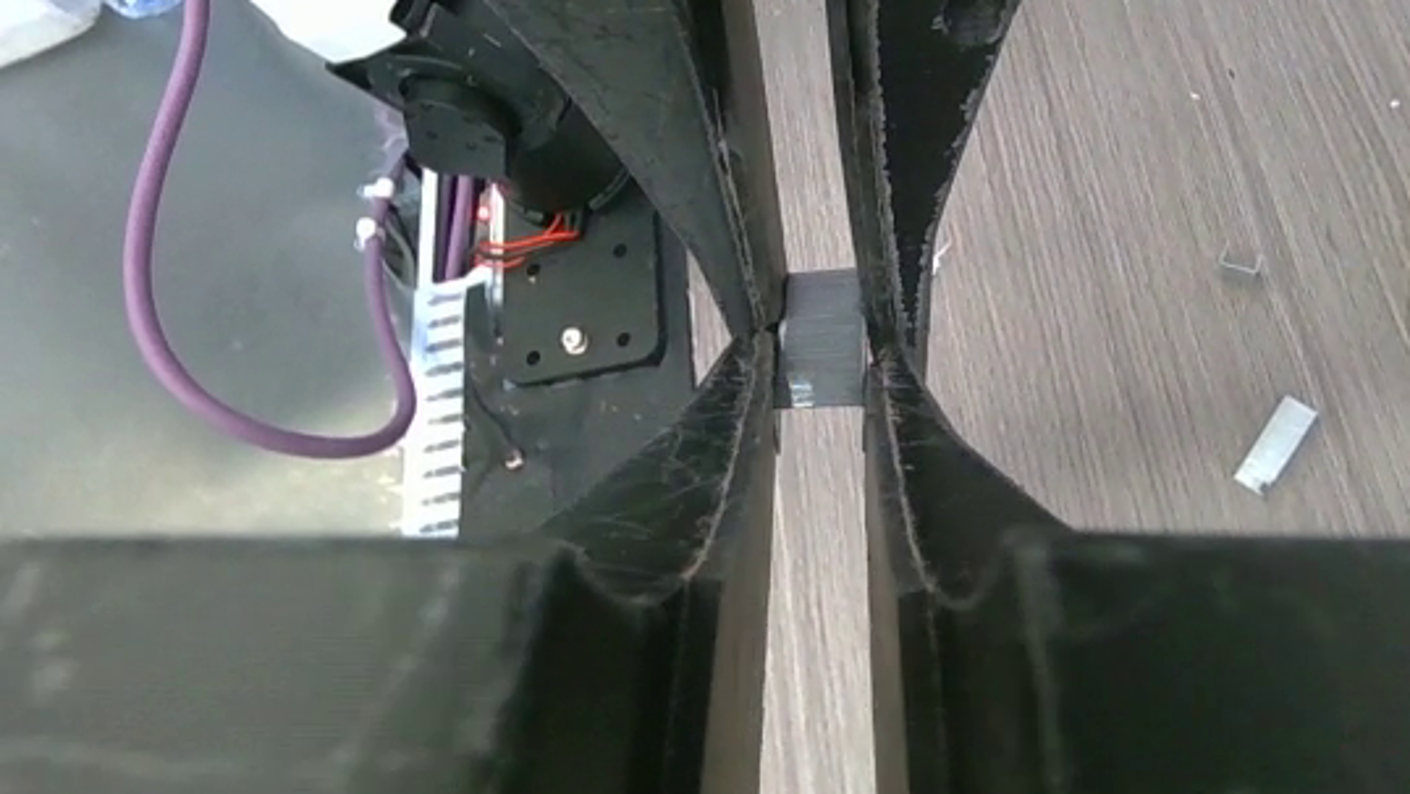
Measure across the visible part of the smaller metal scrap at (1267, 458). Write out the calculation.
Physical span: about 3.5 cm
Edge pixels: (1248, 489), (1301, 405)
Span in the image = sqrt((1301 - 1248)^2 + (489 - 405)^2) = 99 px
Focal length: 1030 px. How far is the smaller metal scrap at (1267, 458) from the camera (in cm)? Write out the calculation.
Depth = focal length * physical span / span in the image = 1030 * 3.5 / 99 = 36.4 cm
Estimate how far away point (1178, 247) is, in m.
0.38
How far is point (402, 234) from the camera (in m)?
0.47
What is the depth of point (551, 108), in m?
0.35
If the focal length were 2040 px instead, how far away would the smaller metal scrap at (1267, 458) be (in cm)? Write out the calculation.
Depth = focal length * physical span / span in the image = 2040 * 3.5 / 99 = 72.1 cm
